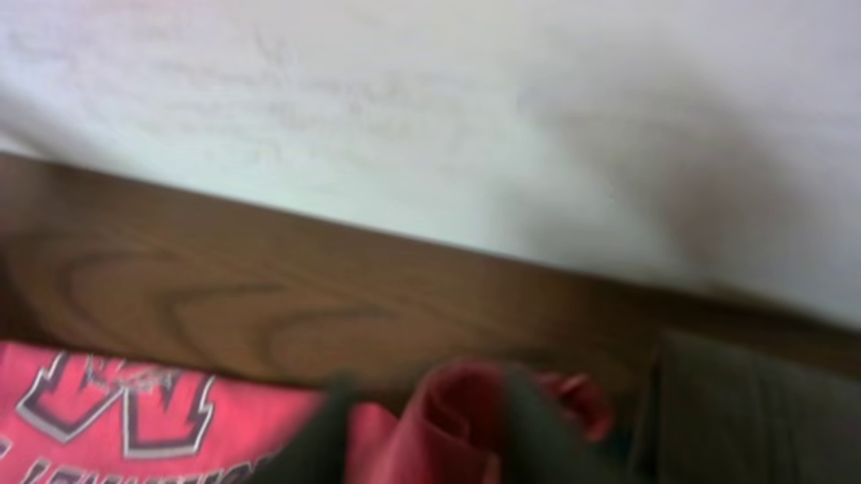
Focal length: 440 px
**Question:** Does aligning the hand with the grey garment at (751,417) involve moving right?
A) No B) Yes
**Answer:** B)

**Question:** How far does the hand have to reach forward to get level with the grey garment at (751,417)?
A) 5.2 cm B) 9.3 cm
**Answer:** A)

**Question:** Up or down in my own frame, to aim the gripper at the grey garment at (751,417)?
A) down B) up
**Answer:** A)

